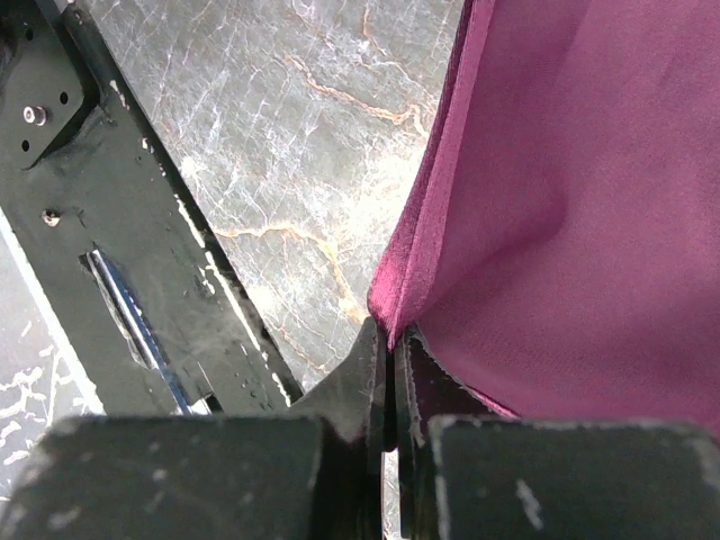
[INFO] camera range to point <317, 287>: 22 cm
[INFO] camera range to point <394, 311>: 13 cm
[INFO] camera range to point <281, 278>: 22 cm
[INFO] camera range to point <240, 26>: 22 cm
